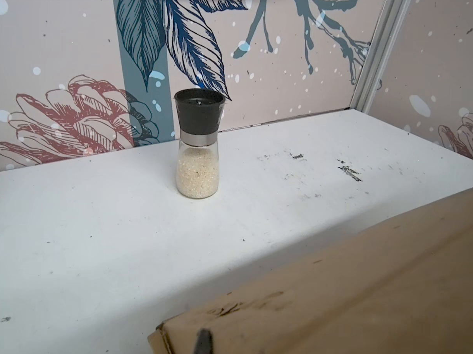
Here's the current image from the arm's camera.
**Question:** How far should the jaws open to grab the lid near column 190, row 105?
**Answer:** 5.3 centimetres

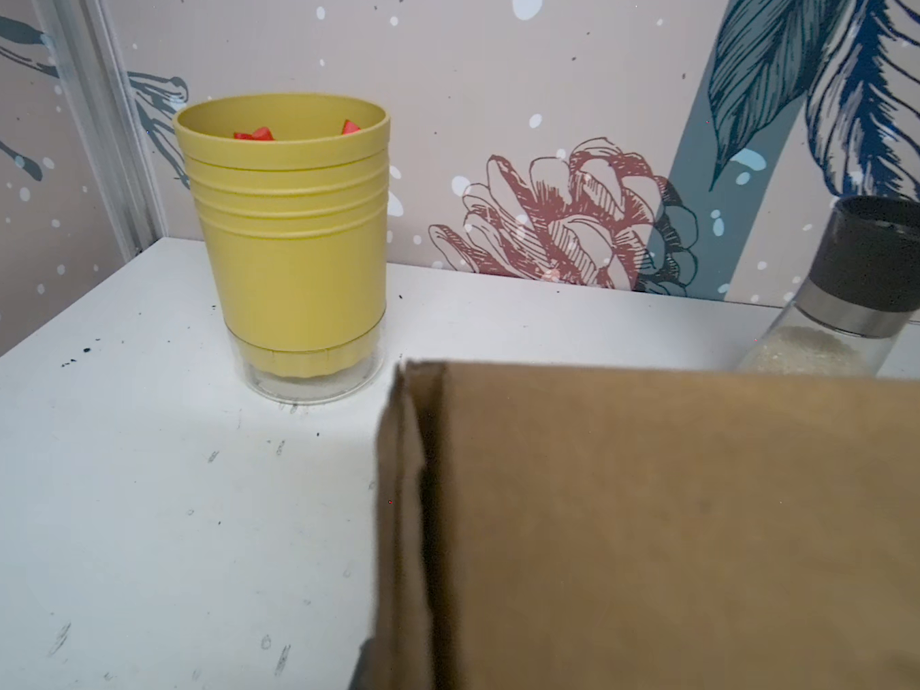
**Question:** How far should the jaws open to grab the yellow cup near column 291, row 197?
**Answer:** 10.0 centimetres

